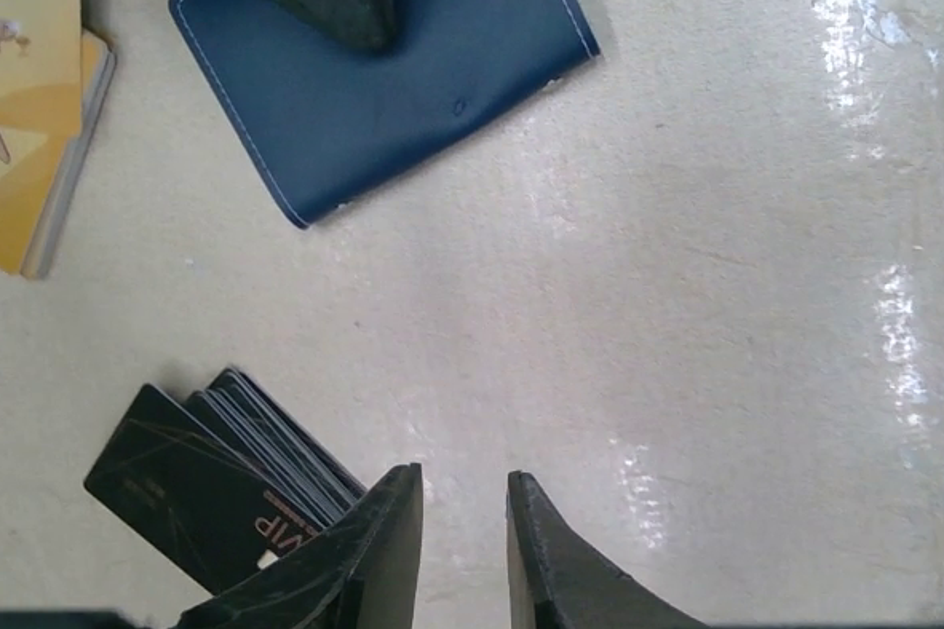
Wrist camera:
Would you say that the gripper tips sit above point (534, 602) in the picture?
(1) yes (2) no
1
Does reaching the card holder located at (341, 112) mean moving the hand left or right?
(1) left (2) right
1
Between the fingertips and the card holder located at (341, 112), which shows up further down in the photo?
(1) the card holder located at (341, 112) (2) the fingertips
2
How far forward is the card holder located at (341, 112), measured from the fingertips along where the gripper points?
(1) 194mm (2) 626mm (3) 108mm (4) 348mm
3
